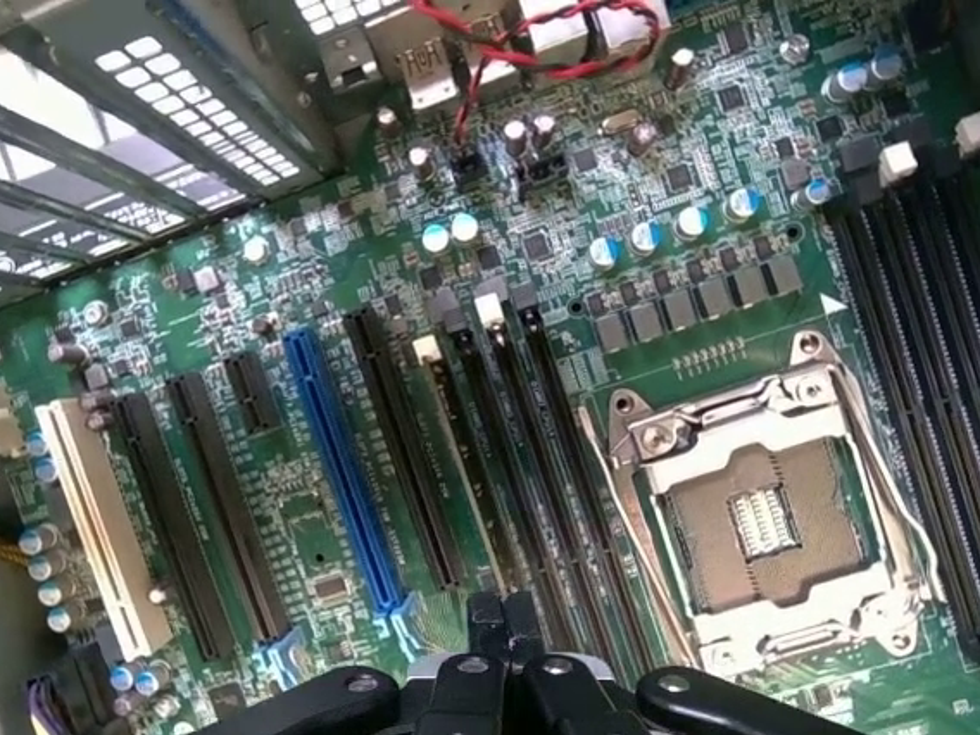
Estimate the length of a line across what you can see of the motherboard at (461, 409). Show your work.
Physical span ~ 27.5 cm
Opposite edges: (22, 430), (889, 389)
Span in the image = sqrt((889 - 22)**2 + (430 - 389)**2) = 868 px
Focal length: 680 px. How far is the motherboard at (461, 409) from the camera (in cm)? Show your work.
Depth = focal length * physical span / span in the image = 680 * 27.5 / 868 = 21.5 cm
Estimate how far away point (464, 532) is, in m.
0.214
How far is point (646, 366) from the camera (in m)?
0.206
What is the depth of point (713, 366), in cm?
20.3
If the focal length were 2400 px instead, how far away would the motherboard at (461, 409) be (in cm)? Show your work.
Depth = focal length * physical span / span in the image = 2400 * 27.5 / 868 = 76.0 cm
